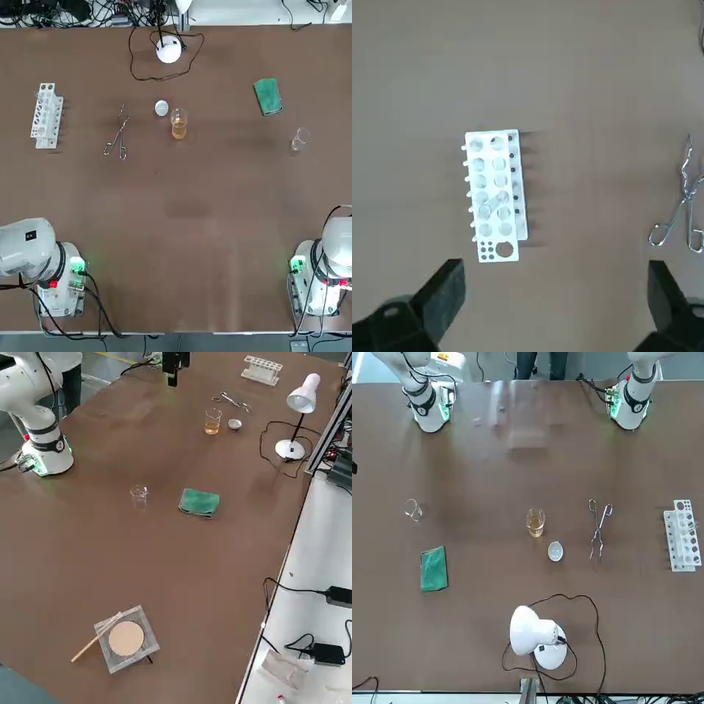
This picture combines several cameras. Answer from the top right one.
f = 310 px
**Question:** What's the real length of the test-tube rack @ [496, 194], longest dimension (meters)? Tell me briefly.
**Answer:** close to 0.225 m

